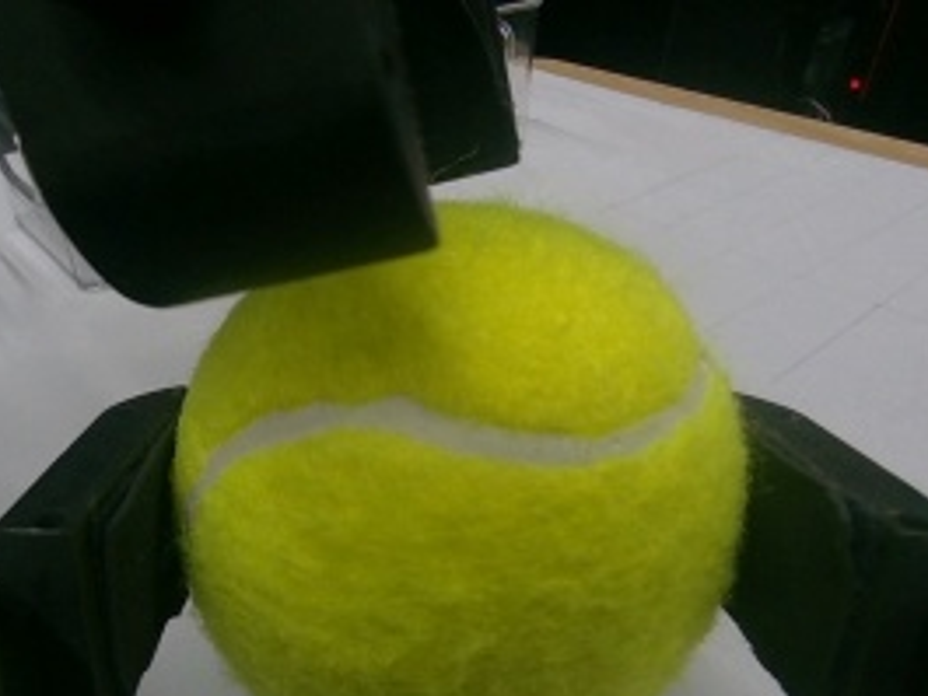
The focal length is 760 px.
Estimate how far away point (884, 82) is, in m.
1.51
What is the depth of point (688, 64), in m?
1.25
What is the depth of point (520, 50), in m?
0.37
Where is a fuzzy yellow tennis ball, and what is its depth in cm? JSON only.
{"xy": [460, 459], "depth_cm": 5.4}
